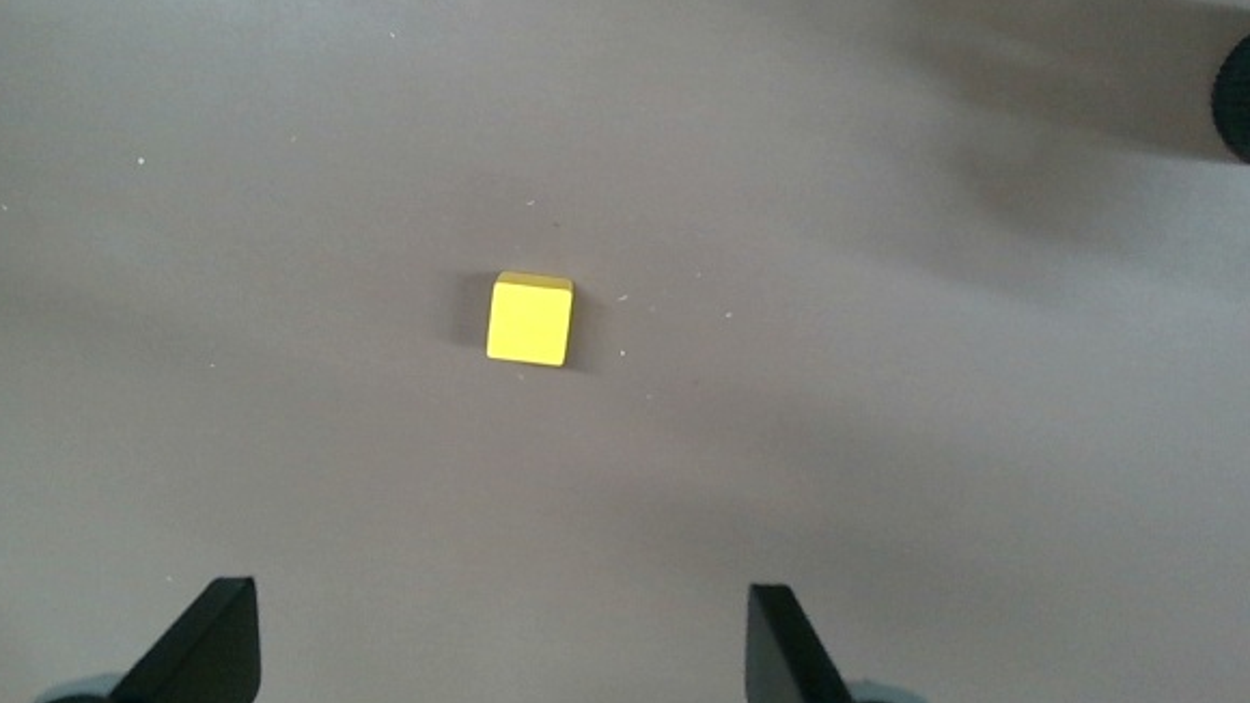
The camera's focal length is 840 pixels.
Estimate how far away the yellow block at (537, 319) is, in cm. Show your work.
True size ≈ 5.4 cm
Edges: (487, 314), (573, 324)
Apparent size = √((573 - 487)² + (324 - 314)²) = 87 px
Distance = focal length × true size / apparent size = 840 × 5.4 / 87 = 52.1 cm
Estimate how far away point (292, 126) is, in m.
0.553
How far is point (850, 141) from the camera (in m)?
0.550
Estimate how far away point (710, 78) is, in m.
0.544
